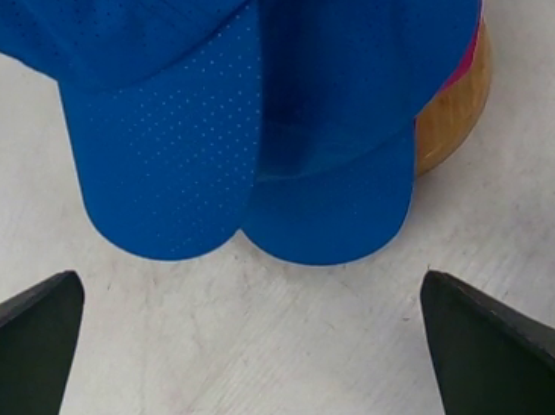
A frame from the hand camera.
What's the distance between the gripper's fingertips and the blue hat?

3.1in

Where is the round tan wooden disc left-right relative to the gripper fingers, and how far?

4.4in right

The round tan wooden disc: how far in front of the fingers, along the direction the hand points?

7.3in

